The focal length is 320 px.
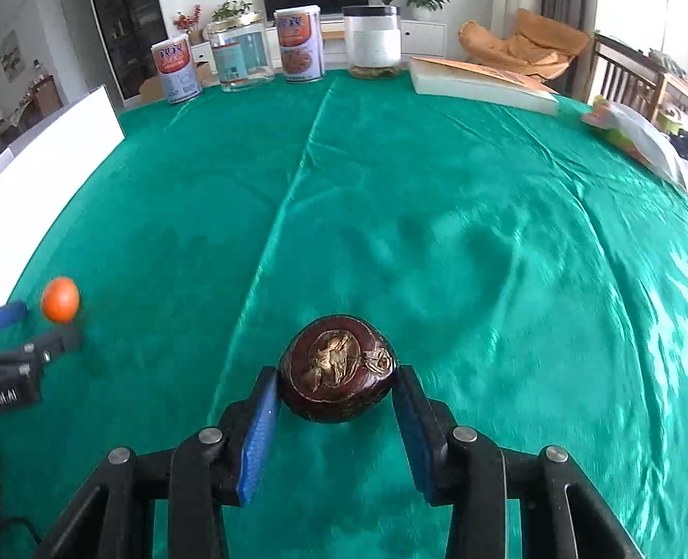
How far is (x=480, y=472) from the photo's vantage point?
6.0cm

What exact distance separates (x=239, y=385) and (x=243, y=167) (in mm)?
190

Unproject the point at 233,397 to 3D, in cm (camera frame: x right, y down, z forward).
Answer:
(-4.9, 5.3, 12.9)

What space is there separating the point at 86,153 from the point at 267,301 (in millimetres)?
369

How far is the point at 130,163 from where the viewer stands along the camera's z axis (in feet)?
0.966

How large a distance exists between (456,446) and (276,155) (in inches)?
10.04

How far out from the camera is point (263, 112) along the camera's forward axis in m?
0.330

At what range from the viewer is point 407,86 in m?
0.367

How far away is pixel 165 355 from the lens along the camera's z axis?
0.473ft

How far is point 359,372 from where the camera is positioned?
0.335 feet

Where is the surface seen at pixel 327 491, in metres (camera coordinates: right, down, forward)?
(-0.006, 0.082, 0.103)

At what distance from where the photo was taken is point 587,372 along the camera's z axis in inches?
4.82

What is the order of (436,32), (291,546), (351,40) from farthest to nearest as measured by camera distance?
(436,32)
(351,40)
(291,546)

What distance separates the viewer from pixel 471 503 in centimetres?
5.0

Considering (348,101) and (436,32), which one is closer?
(348,101)

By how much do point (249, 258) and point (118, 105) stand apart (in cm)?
387.0

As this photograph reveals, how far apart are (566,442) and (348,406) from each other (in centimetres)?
10.5

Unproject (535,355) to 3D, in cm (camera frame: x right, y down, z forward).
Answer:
(9.5, 3.6, 13.2)

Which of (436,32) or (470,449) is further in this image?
(436,32)

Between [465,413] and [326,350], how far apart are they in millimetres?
69

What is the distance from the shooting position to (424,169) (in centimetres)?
23.0

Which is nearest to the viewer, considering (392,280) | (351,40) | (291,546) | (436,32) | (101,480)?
(101,480)

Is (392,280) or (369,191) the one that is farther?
(369,191)
